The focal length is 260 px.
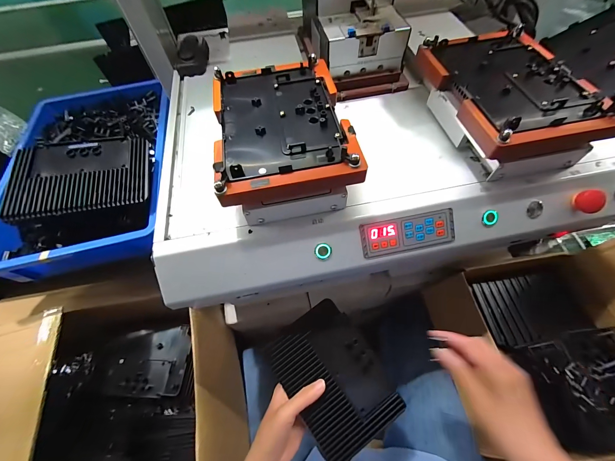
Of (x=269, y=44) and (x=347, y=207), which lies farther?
(x=269, y=44)

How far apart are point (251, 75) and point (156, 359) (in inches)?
21.94

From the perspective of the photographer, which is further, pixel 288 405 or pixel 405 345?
pixel 405 345

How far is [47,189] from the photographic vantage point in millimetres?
399

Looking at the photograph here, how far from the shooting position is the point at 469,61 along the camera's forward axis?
14.23 inches

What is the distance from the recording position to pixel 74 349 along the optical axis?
604 mm

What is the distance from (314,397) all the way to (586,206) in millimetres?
418

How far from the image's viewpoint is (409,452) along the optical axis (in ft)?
1.550

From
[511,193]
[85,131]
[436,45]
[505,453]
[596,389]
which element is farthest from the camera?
[85,131]

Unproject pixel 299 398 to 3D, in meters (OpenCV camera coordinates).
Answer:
(-0.010, 0.226, 0.357)

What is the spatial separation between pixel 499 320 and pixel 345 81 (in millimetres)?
544

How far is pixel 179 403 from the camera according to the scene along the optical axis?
0.543m

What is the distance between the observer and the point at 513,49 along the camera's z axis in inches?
14.54

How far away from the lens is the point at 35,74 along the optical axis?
0.787 meters

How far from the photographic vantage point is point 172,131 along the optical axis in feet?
1.360

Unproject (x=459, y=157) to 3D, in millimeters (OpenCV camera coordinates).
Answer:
(205, -99, 358)

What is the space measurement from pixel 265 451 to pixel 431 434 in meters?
0.322

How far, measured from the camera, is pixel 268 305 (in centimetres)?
61.8

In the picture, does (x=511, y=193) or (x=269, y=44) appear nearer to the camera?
(x=511, y=193)

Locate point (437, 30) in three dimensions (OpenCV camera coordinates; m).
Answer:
(0.228, -0.351, 0.464)

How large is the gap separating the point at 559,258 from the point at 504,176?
38.0cm

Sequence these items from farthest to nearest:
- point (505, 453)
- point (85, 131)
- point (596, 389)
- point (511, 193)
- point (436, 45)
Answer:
point (85, 131) → point (596, 389) → point (436, 45) → point (511, 193) → point (505, 453)

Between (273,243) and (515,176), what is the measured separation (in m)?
0.313
